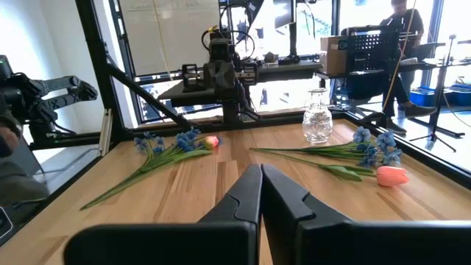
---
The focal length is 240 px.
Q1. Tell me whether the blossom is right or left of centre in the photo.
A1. right

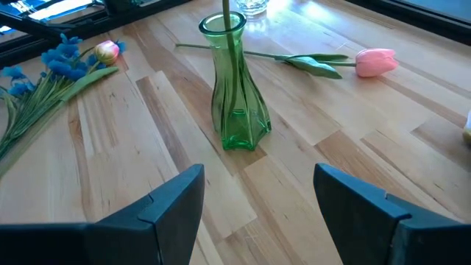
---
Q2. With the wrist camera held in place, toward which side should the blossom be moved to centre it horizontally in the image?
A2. left

